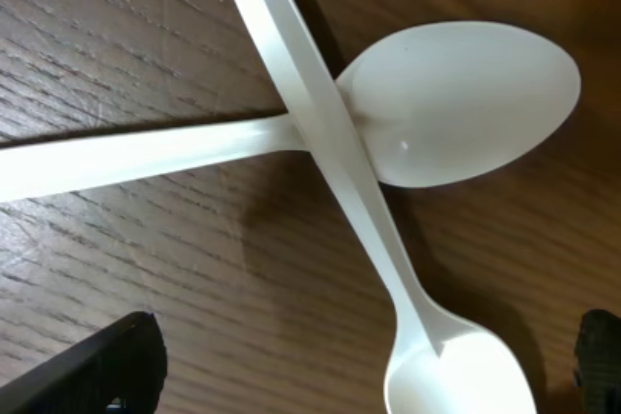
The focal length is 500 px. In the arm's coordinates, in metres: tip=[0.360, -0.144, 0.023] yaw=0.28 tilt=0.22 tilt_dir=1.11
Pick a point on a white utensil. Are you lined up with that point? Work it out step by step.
White utensil: pixel (459, 394)
Where the gripper would land: (339, 269)
Gap right in the image: about 0.033 m
Gap up in the image: about -0.039 m
Image right, in the arm's axes = (cos(yaw), sin(yaw)) = (cos(0.28), sin(0.28)) = (0.961, 0.276)
Image up, in the arm's axes = (-sin(yaw), cos(yaw)) = (-0.276, 0.961)
Move = gap right * image right + gap up * image up = 0.033 * (0.961, 0.276) + (-0.039) * (-0.276, 0.961) = (0.042, -0.028) m
Goal = tip + move = (0.360, -0.144) + (0.042, -0.028) = (0.402, -0.172) m
Length of the move = sqrt(0.042^2 + (-0.028)^2) = 0.050 m
Lined up (within 0.02 m)? 0.050 >= 0.02, so no
